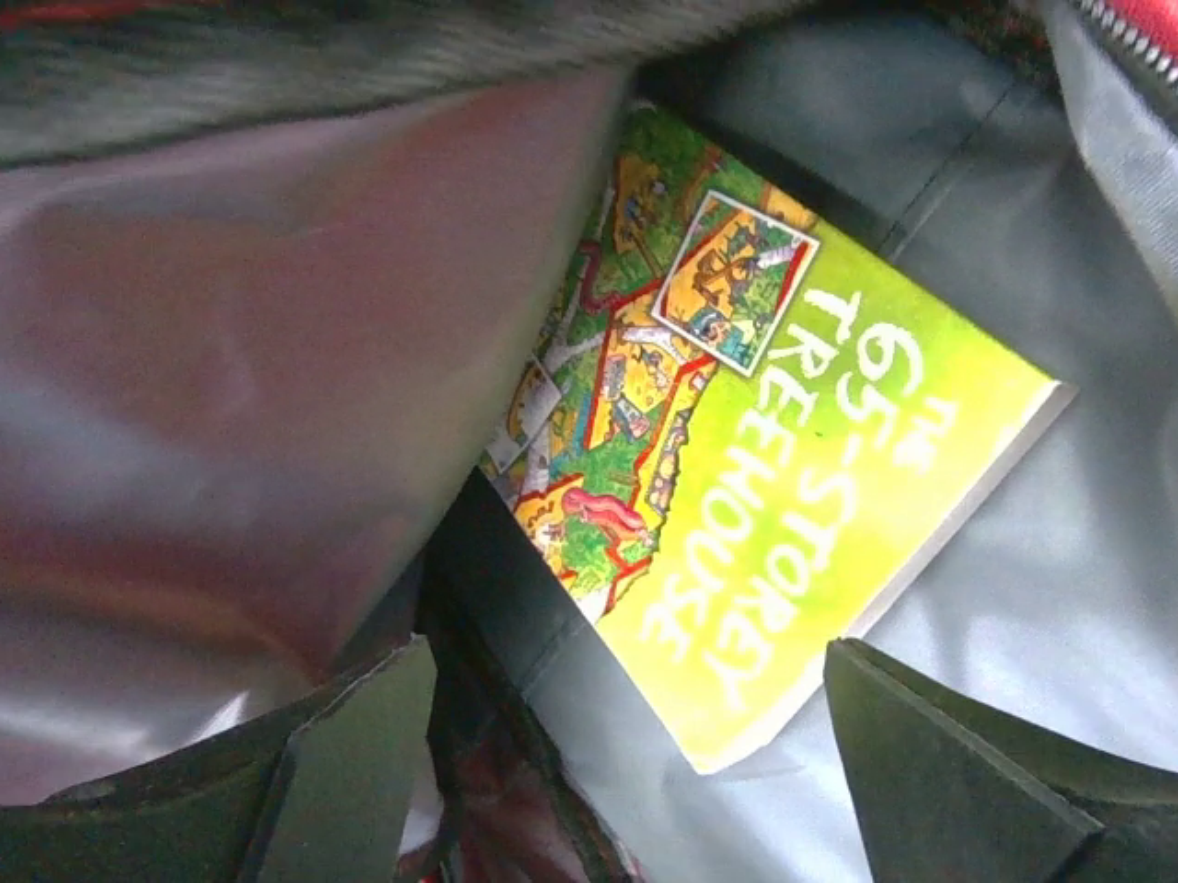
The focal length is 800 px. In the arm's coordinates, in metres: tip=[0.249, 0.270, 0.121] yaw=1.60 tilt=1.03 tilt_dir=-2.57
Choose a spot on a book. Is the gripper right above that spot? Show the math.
Book: pixel (772, 422)
Where the gripper would land: (816, 612)
Error right in the picture ≈ -0.009 m
Error up in the picture ≈ 0.048 m
Picture right, in the arm's axes = (cos(yaw), sin(yaw)) = (cos(1.60), sin(1.60)) = (-0.029, 1.000)
Picture up, in the arm's axes = (-sin(yaw), cos(yaw)) = (-1.000, -0.029)
Move = error right × picture right + error up × picture up = -0.009 × (-0.029, 1.000) + 0.048 × (-1.000, -0.029) = (-0.048, -0.010) m
New position = tip + move = (0.249, 0.270) + (-0.048, -0.010) = (0.201, 0.260) m
Length of the move = √((-0.048)² + (-0.010)²) = 0.049 m
Lined up (within 0.02 m)? 0.049 ≥ 0.02, so no
